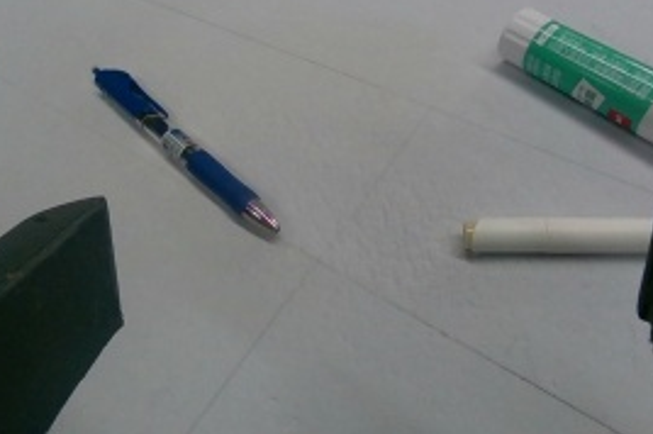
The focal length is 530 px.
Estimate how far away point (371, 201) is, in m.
0.221
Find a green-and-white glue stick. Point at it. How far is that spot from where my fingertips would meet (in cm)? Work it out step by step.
Where the fingertips would meet: at (369, 213), depth ≈ 11.2 cm
Green-and-white glue stick: at (617, 81), depth ≈ 21.4 cm
Ahead = object depth − fingertip depth = 21.4 − 11.2 = 10.2 cm
Right of the fingertips ≈ 10.9 cm
Down from the fingertips ≈ -4.7 cm
Total distance = √(ahead² + right² + down²) = √(10.2² + 10.9² + (-4.7)²) = 15.7 cm
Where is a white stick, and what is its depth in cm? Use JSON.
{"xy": [554, 235], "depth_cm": 19.4}
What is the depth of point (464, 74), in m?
0.257
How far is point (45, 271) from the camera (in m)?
0.068
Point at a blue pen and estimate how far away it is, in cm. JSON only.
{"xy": [183, 149], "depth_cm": 23.8}
